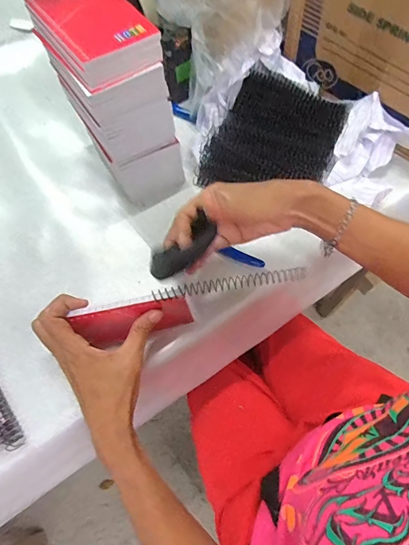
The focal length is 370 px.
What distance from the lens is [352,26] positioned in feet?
1.57

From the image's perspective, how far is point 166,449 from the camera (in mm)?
1024

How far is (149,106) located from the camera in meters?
0.42

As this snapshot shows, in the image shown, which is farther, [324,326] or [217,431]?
[324,326]

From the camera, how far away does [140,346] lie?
0.36m

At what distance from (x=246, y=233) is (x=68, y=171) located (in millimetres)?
286

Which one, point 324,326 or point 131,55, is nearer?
point 131,55

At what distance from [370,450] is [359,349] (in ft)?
3.26

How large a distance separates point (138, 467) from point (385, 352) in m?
1.05

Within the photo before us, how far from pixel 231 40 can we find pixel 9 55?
377 mm

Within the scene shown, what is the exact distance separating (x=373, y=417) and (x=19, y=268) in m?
0.44

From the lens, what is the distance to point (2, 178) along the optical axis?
0.55 m

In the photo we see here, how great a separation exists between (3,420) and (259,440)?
32.2cm

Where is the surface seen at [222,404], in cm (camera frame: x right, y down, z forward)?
(2.8, 20.4, 55.1)

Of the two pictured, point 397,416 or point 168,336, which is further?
point 168,336

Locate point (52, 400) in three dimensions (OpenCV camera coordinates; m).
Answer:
(-0.156, 0.135, 0.389)

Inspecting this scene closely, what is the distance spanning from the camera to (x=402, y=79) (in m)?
0.47

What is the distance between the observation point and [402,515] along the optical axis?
18.8 cm

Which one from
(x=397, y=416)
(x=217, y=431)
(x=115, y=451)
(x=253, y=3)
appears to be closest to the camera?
(x=397, y=416)

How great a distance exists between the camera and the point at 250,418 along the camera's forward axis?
0.53 metres

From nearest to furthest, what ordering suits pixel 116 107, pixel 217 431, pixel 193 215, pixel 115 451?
1. pixel 115 451
2. pixel 193 215
3. pixel 116 107
4. pixel 217 431

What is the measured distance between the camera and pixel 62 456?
0.39m

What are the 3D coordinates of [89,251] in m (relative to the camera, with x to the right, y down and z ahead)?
(-0.141, -0.023, 0.486)
